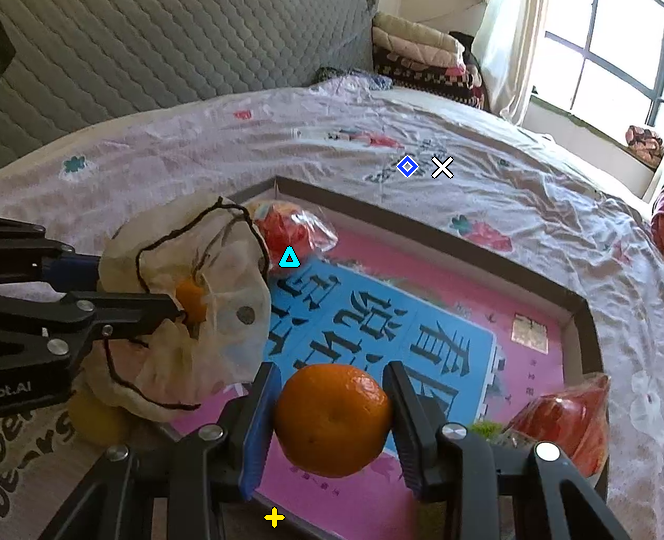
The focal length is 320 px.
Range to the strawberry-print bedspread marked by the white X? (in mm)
448 mm
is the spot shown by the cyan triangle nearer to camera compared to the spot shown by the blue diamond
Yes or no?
yes
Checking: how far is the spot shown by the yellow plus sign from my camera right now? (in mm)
83 mm
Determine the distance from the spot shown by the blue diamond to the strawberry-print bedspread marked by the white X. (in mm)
63 mm
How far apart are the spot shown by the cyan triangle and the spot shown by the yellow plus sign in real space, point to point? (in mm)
140 mm
